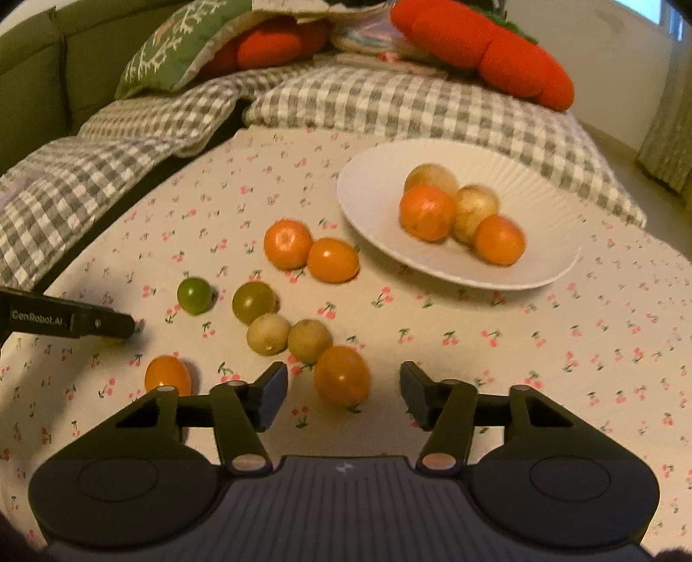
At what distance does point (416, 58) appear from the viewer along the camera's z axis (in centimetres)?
48.1

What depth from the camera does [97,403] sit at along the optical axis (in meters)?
0.169

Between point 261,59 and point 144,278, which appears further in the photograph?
point 261,59

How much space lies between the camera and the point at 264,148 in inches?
15.06

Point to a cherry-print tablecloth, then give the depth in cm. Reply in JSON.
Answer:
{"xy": [562, 328], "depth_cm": 20.6}

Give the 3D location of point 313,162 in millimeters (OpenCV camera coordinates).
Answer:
(-35, -154, 353)

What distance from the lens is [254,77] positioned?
0.460 metres

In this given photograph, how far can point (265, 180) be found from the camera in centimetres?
33.4

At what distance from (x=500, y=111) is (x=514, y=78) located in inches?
3.78

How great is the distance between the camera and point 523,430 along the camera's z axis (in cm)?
6.1

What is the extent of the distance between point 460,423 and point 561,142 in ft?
1.365

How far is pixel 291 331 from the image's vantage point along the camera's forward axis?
0.190 m

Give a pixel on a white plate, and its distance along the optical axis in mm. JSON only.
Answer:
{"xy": [540, 268], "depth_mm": 192}

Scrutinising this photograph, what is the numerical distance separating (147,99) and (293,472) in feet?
2.377

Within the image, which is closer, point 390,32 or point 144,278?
point 144,278

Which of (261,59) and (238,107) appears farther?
(261,59)

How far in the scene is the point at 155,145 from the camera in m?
0.336

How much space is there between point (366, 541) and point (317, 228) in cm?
25.8

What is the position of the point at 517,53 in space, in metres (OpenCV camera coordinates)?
(0.261, -0.362, 0.327)
